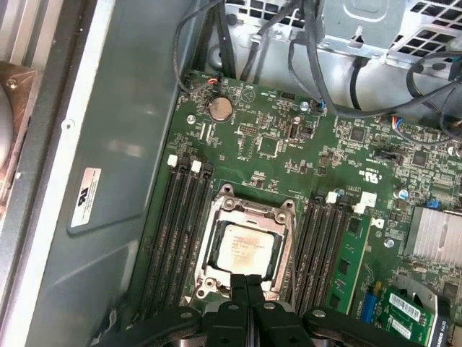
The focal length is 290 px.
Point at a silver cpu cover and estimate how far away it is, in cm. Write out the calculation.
Pixel: (247, 235)
Opposite edges: (203, 238), (289, 259)
Size in the image = √((289 - 203)² + (259 - 238)²) = 89 px
Physical size ≈ 7.6 cm
Depth = focal length × physical size / size in the image = 290 × 7.6 / 89 = 24.8 cm
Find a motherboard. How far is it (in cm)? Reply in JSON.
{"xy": [292, 194], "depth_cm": 25.1}
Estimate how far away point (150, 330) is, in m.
0.096
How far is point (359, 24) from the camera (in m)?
0.172
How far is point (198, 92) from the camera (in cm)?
25.6
